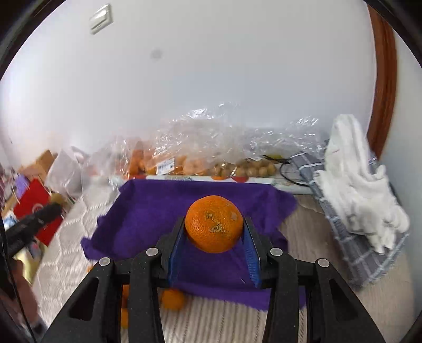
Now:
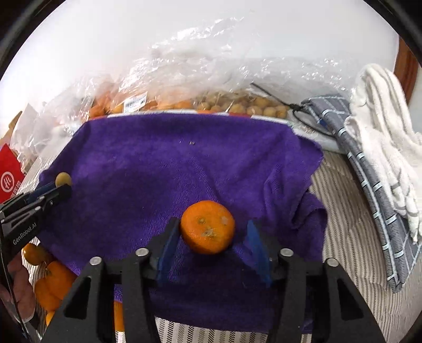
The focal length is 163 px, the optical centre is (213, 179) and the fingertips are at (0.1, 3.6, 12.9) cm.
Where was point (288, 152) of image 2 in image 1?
[270, 203]
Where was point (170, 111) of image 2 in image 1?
[194, 178]
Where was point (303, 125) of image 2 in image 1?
[285, 180]
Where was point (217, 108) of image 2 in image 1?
[225, 171]
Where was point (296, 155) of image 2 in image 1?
[276, 205]
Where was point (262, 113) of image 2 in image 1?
[257, 172]
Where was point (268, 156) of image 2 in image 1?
[256, 208]
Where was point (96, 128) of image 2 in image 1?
[139, 187]
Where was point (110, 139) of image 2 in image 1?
[151, 195]
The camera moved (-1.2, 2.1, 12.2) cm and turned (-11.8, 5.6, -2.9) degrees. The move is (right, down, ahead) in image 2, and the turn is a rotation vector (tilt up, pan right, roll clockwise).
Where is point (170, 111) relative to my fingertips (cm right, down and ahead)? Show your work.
In image 1: (194, 178)
Lens distortion: too large to triangulate
Depth: about 20.8 cm
Right of the camera: about -6.1 cm
Down from the camera: about -9.5 cm
Offset = (right, down, depth) - fingertips = (-6.1, -9.5, 20.8) - (0.1, 3.6, 12.9) = (-6.2, -13.1, 7.9) cm
Between the fingers? no
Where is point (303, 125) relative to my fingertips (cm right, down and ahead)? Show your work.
In image 1: (285, 180)
Lens distortion: too large to triangulate
Depth: about 20.5 cm
Right of the camera: about 13.3 cm
Down from the camera: about -8.0 cm
Offset = (right, down, depth) - fingertips = (13.3, -8.0, 20.5) - (0.1, 3.6, 12.9) = (13.2, -11.6, 7.6) cm
Between the fingers? no
